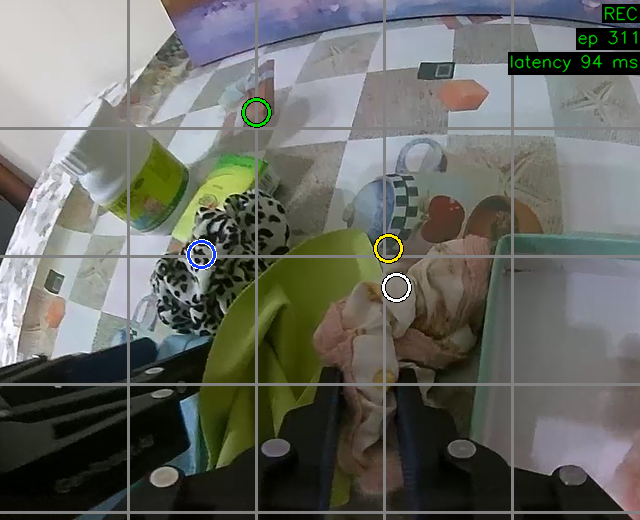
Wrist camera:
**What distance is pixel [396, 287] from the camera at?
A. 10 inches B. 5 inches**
B

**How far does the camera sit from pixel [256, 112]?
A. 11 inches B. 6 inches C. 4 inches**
A

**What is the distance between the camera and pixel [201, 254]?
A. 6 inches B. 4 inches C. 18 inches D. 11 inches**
A

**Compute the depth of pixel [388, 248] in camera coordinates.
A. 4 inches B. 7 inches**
B

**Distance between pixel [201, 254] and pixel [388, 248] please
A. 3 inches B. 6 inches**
A

